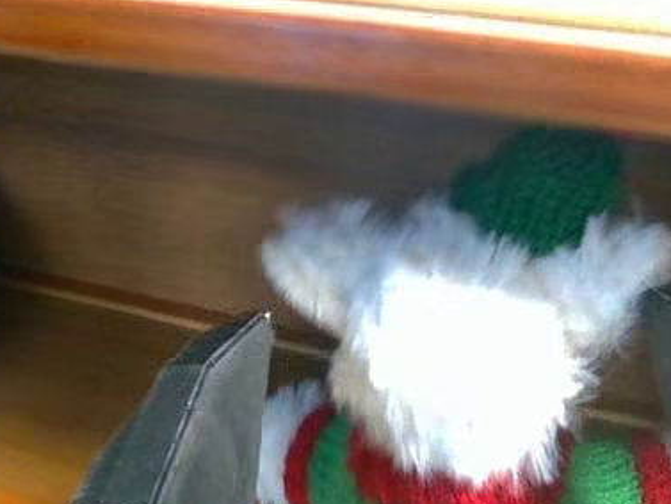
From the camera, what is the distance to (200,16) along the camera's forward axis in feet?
0.368

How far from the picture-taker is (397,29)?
103mm

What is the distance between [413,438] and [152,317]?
237mm

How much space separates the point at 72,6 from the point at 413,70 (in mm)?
59

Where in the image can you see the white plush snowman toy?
[467, 364]

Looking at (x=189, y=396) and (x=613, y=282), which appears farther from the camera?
(x=613, y=282)

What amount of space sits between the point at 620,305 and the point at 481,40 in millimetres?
54

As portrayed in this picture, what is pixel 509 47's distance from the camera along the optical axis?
9.9 cm

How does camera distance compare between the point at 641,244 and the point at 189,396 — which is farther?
the point at 641,244

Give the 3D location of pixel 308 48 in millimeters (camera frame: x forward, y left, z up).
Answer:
(108, 4, 31)

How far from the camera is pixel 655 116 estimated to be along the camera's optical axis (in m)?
0.096

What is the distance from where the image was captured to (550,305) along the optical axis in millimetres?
131

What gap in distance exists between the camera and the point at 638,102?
0.316ft

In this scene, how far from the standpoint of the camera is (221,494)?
0.281ft

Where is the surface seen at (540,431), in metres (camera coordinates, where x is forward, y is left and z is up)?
(0.135, -0.041, -0.036)

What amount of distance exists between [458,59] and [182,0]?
4.6 cm

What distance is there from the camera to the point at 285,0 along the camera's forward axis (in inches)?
4.41
